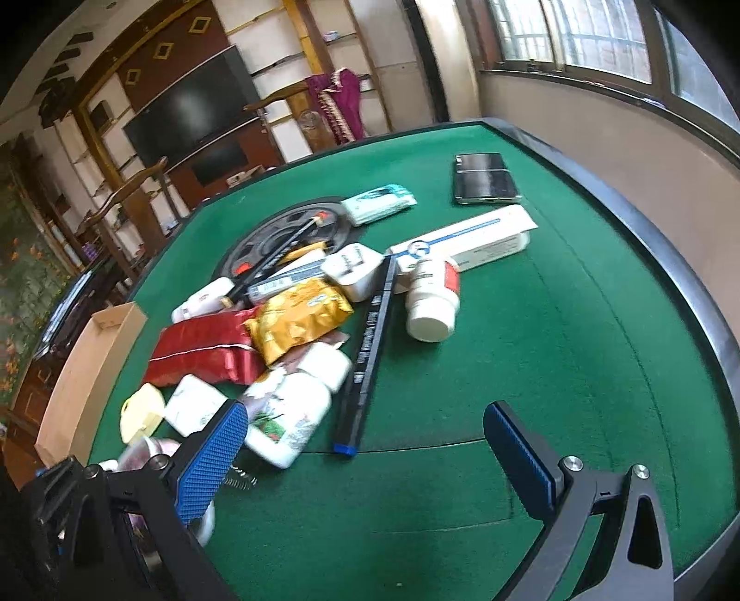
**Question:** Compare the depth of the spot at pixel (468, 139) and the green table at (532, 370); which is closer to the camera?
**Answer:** The closer one is the green table at (532, 370).

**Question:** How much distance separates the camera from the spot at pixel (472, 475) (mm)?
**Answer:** 128 millimetres.

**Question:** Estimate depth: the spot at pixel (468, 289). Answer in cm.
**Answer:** It's roughly 21 centimetres from the lens.

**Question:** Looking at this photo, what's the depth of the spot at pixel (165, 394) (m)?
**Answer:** Estimated at 0.24 metres.

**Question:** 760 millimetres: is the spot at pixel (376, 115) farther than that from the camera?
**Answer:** Yes

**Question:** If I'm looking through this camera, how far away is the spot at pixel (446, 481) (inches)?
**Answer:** It's about 5 inches away.

